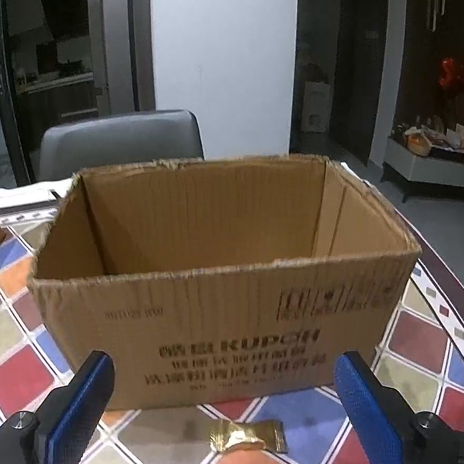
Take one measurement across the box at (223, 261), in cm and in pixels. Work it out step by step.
True span ≈ 19.6 cm
Edges: (216, 161), (233, 398)
Span in the image = √((233 - 216)² + (398 - 161)²) = 238 px
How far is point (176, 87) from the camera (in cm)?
115.5
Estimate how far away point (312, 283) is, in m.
0.17
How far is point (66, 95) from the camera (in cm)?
264.8
